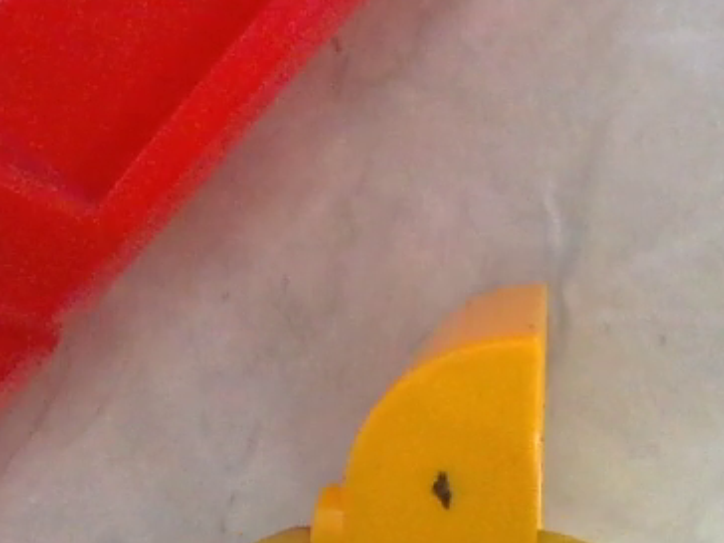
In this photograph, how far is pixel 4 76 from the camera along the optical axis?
0.218 feet

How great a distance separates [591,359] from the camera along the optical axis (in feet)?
0.35

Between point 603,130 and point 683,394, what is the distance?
3.9 cm

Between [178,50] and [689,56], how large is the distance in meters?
0.07

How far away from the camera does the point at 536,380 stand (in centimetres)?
7.1

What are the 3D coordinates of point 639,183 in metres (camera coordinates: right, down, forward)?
(0.037, -0.012, 0.103)

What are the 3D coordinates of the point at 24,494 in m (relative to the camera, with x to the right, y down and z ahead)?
(-0.051, 0.034, 0.121)

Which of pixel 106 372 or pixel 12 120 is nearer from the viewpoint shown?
pixel 12 120

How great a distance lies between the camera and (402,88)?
4.14 inches

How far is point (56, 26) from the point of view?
6.6cm

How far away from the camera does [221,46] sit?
7.1cm

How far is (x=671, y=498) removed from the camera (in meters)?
0.11

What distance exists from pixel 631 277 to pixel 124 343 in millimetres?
73

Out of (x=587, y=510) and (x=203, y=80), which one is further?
(x=587, y=510)

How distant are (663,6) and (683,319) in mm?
42

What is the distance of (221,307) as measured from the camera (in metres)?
0.11

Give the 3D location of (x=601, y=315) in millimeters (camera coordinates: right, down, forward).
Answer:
(33, 6, 106)

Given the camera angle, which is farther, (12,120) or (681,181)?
(681,181)

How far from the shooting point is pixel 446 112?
0.10m

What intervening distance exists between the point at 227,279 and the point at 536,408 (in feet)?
0.18
